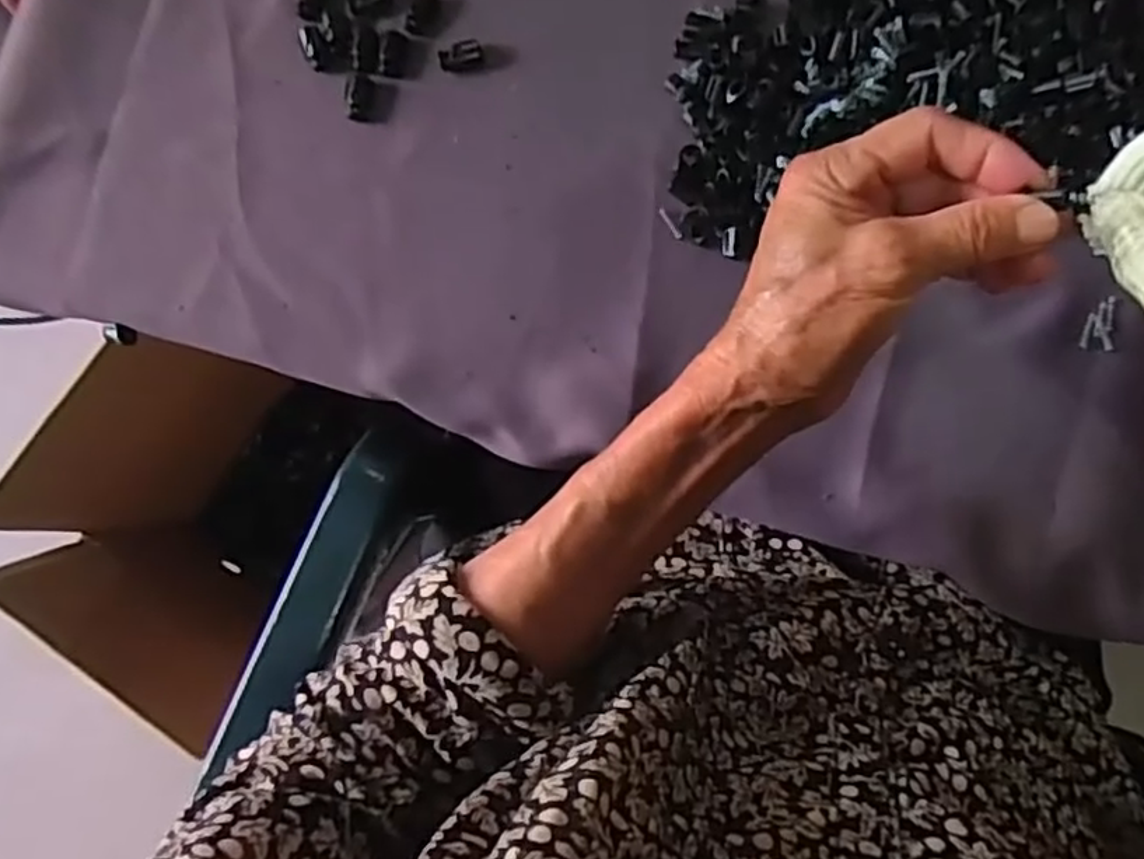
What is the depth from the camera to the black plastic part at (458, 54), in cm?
41.5
